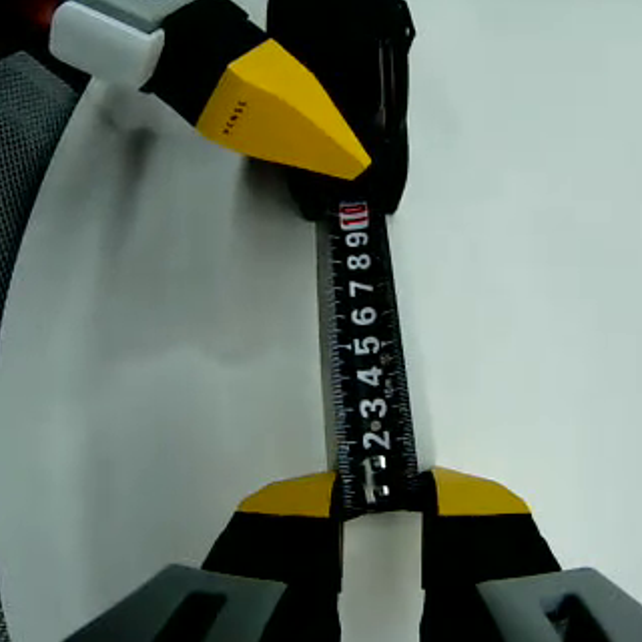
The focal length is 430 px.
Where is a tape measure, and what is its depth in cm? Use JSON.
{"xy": [376, 464], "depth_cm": 10.7}
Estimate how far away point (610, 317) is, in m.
0.15
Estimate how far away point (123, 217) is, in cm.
17.5
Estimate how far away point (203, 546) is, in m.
0.12
